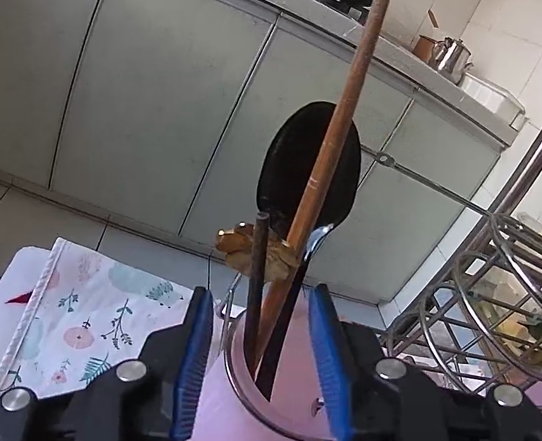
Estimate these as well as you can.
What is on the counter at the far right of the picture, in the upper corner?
Metal pots
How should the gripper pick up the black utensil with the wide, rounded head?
Grip it firmly by its handle and lift it straight up so that it doesn't catch on the other utensils or tip the container.
Work out how far the pink cup at column 241, row 428 is from the surface at column 207, row 270.
103.4 centimeters
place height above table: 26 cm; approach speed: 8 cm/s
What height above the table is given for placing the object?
The place height given is 26 cm above the table.
Checking: how far is the surface at column 33, row 209 from my camera right now?
95.8 centimeters
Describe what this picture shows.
A gripper with dark fingers is in front of a pink container of kitchen utensils, with a metal wire rack on the right, a patterned cloth on the left and pale cabinets behind.
